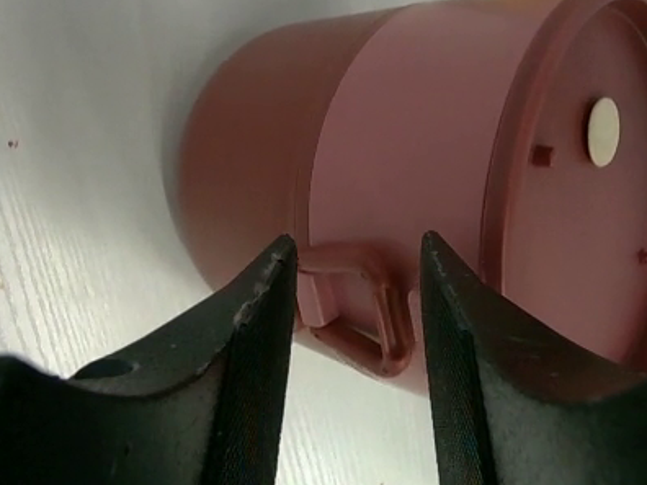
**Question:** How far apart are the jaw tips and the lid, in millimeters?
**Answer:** 90

